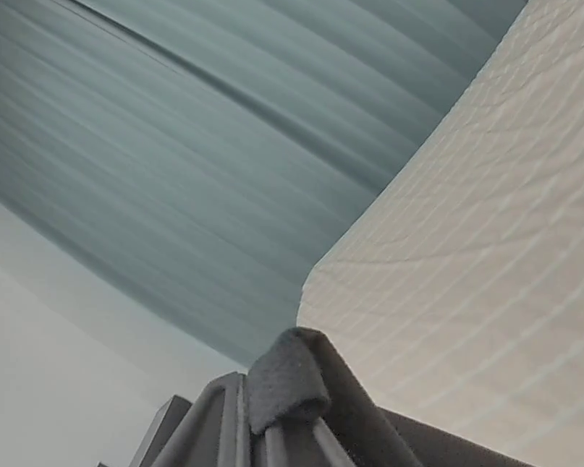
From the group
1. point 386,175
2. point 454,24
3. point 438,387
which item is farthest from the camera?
point 386,175

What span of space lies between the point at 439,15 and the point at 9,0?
2.34 metres

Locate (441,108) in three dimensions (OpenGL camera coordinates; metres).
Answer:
(0.686, 0.544, -1.598)

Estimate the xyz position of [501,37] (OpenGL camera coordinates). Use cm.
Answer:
(93.0, 80.5, -138.6)

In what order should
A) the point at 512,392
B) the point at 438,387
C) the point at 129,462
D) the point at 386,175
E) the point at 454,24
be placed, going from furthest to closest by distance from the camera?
the point at 129,462, the point at 386,175, the point at 454,24, the point at 438,387, the point at 512,392

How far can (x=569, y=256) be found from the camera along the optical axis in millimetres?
537

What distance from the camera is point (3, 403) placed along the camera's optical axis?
74.50 inches

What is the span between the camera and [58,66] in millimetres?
1744

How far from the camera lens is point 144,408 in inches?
95.70

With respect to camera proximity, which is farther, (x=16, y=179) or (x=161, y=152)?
(x=16, y=179)

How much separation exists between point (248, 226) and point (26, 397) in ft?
6.08

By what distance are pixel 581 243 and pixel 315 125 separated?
4.481 feet

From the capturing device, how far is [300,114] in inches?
67.57

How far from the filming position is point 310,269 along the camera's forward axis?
2212 millimetres

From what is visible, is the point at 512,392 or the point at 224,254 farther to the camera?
the point at 224,254

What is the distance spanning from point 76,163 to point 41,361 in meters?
1.40

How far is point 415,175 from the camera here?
1293mm

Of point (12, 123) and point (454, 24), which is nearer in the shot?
point (454, 24)

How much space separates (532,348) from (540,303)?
0.244ft

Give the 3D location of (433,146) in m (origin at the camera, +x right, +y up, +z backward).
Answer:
(0.506, 0.295, -1.275)

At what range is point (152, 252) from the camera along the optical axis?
2.36m

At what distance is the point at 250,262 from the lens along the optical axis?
2.26m

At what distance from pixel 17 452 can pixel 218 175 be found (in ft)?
6.94
